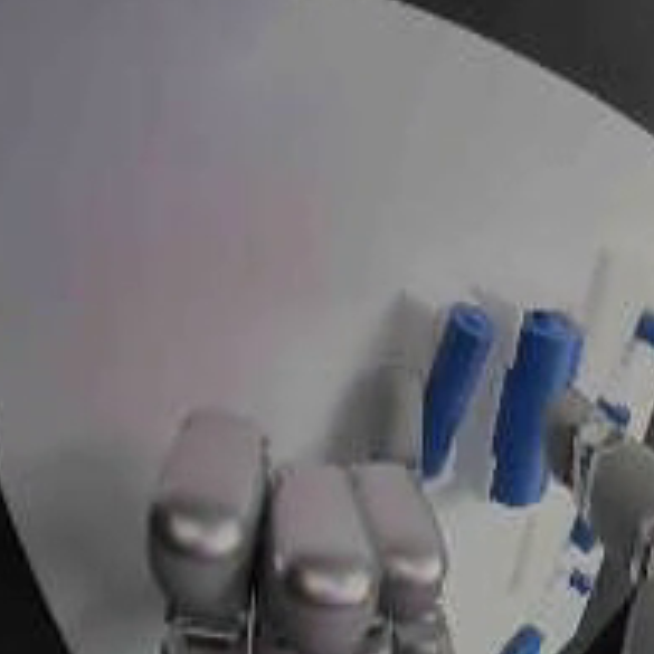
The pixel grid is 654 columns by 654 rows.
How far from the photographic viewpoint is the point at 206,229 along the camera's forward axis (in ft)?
0.34

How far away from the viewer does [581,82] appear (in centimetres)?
14.7

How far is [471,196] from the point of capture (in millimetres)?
135

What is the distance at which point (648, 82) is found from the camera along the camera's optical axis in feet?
0.55

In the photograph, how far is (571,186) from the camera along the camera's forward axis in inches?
6.10

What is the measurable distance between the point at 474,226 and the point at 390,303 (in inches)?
1.35

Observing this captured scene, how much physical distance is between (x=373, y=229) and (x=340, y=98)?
1.15 inches

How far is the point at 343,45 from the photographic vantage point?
105 mm

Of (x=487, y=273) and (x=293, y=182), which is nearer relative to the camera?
(x=293, y=182)

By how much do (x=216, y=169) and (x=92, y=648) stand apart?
103 mm

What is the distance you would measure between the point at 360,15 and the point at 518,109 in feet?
0.19

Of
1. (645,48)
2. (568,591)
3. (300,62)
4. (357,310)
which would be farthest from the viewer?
(568,591)

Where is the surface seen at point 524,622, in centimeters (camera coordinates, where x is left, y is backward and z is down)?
(-13.7, -26.7, 16.7)

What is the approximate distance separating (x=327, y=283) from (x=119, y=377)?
0.175ft

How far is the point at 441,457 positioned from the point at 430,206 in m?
0.06

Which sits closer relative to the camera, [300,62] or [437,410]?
[300,62]

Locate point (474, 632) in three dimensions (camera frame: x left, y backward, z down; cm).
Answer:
(-8.2, -22.6, 14.2)

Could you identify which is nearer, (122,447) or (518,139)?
(122,447)

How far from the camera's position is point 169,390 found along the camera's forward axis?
10.7cm

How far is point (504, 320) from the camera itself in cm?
15.8

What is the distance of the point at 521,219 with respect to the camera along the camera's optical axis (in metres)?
0.15

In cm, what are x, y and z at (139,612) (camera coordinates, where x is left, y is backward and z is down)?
(5.7, -11.5, 5.9)

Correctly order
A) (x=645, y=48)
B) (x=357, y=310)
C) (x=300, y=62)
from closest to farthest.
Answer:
(x=300, y=62), (x=357, y=310), (x=645, y=48)
